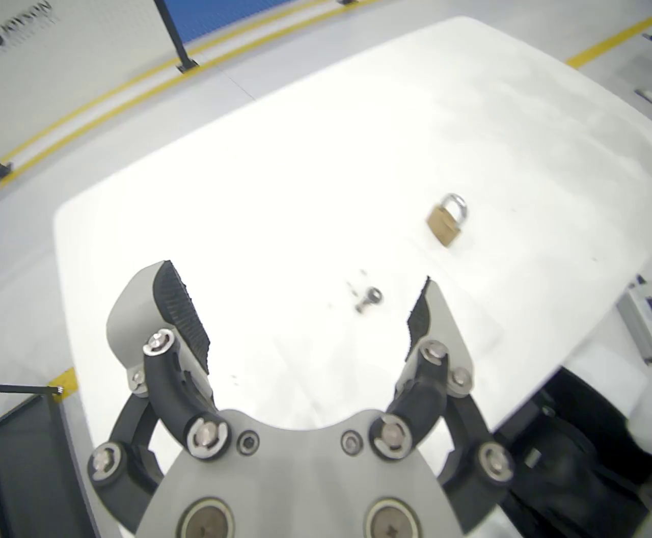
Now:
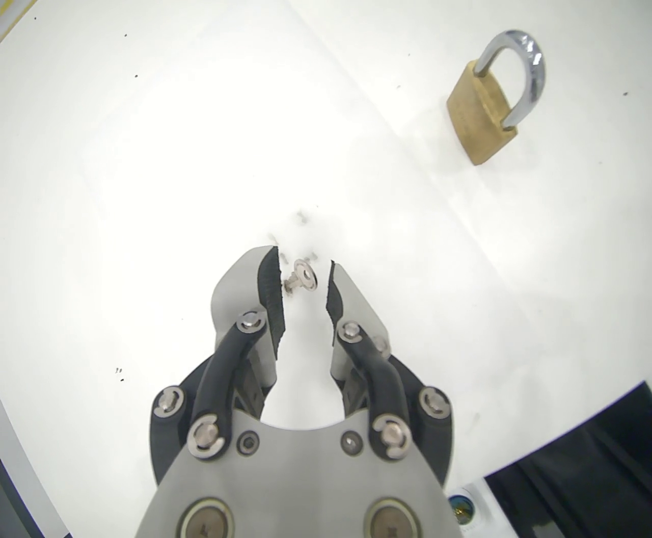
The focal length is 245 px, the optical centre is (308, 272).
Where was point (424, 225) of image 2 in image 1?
[427, 274]
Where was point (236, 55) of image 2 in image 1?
[319, 197]
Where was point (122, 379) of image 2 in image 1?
[239, 382]
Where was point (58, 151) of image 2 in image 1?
[201, 235]
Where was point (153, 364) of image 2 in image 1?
[267, 367]
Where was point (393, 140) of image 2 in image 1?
[404, 236]
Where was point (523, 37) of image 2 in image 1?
[456, 196]
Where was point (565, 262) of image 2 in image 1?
[502, 289]
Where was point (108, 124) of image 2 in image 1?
[241, 224]
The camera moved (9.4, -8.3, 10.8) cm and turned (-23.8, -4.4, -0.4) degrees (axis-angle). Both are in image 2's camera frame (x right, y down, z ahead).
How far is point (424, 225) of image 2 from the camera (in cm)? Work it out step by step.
In image 1: (427, 274)
Lens distortion: small
With the camera's turn undone = (427, 274) rotated by (23.8, 4.4, 0.4) degrees = (464, 165)
Parallax in y = 165 − 225 = -60 px
Pixels from centre = 165 − 272 = -107 px
Depth = (focal length × move down − pixels from centre × move ahead) / parallax = (245 × (-8.3) − (-107) × 10.8) / (-60) = (-2033.5 − (-1155.6)) / (-60) = -877.9 / (-60) = 14.6 cm
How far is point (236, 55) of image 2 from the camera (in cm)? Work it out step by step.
In image 1: (319, 197)
Lens distortion: too large to triangulate
Estimated depth ≈ 16.9 cm
